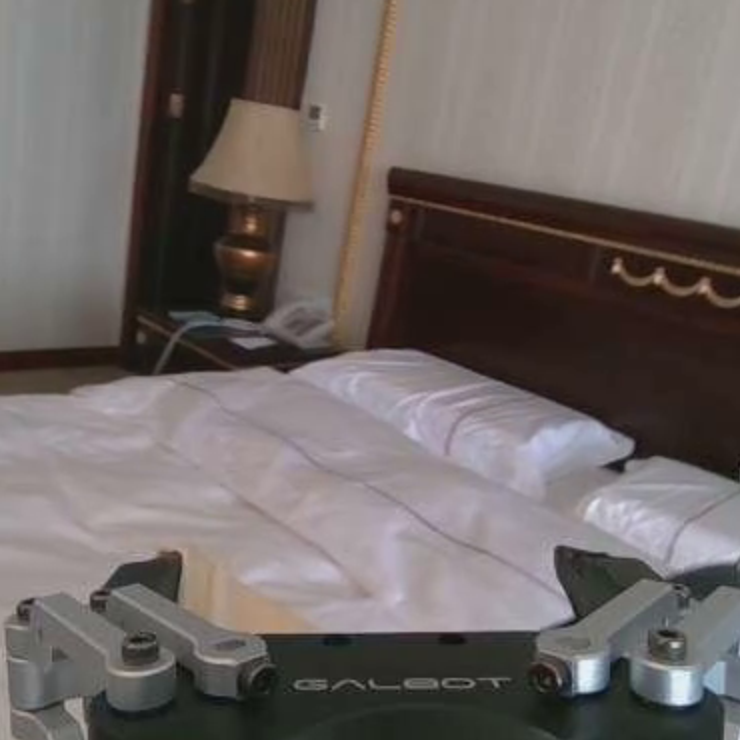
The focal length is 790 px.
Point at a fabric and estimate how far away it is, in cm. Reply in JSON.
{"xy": [503, 433], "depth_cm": 180.7}
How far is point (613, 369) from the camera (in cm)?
197.6
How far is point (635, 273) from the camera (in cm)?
190.9
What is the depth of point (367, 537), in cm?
124.0
